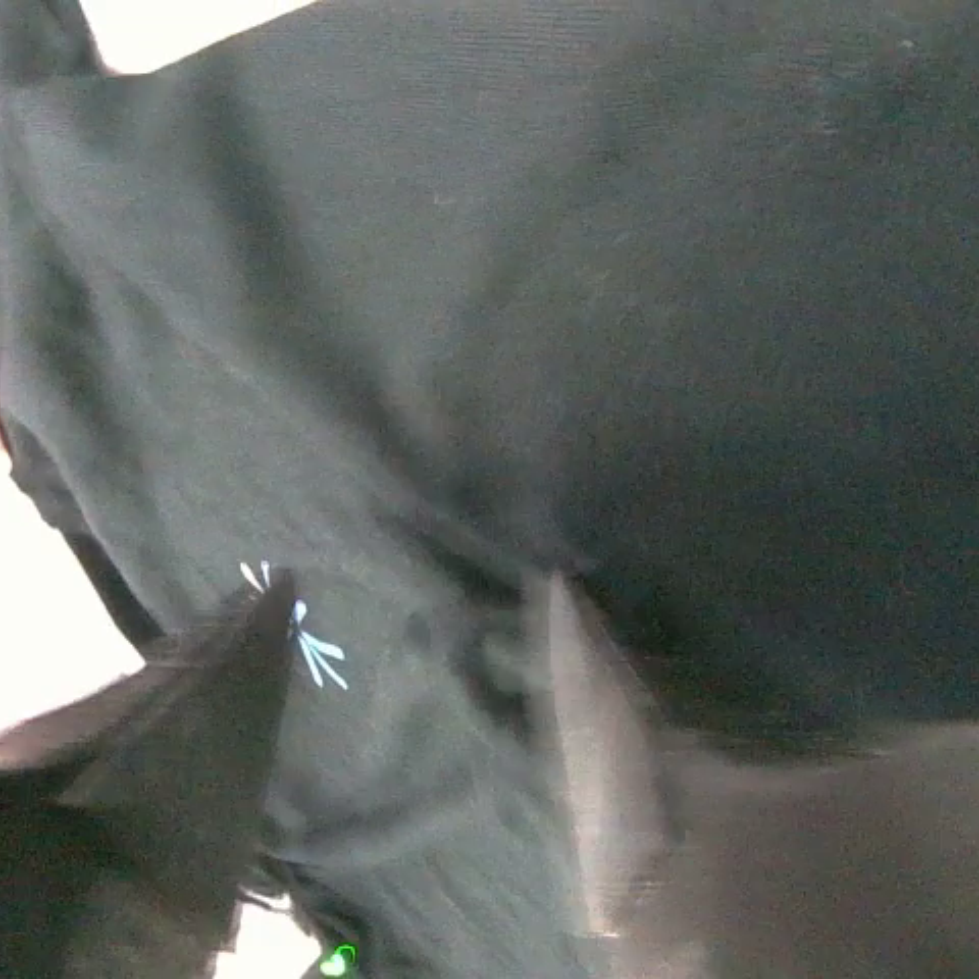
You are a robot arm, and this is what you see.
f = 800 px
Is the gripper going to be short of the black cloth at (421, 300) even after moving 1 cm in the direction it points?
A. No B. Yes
B
